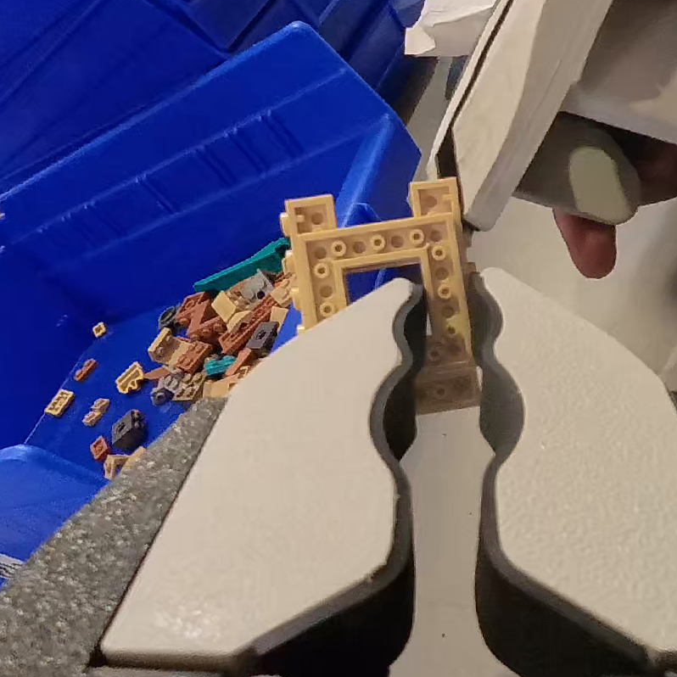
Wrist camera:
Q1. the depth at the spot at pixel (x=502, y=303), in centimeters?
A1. 11.2 centimeters

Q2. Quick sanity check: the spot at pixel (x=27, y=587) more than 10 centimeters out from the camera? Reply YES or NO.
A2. NO

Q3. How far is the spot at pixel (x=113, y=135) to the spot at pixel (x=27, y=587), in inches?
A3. 13.2 inches

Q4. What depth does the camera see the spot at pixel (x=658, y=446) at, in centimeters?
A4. 8.1 centimeters

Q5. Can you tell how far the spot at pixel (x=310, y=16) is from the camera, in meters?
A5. 0.370 meters

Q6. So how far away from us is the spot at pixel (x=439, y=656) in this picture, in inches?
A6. 7.2 inches

